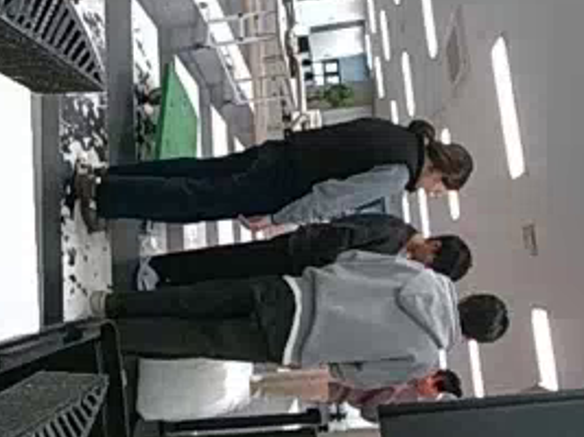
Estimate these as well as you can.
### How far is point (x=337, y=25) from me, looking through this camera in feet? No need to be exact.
23 feet

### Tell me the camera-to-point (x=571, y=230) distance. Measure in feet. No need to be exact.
11 feet

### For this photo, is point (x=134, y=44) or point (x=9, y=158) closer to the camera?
point (x=9, y=158)

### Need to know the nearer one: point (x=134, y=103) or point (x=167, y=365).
point (x=167, y=365)

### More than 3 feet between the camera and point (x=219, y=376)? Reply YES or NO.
YES

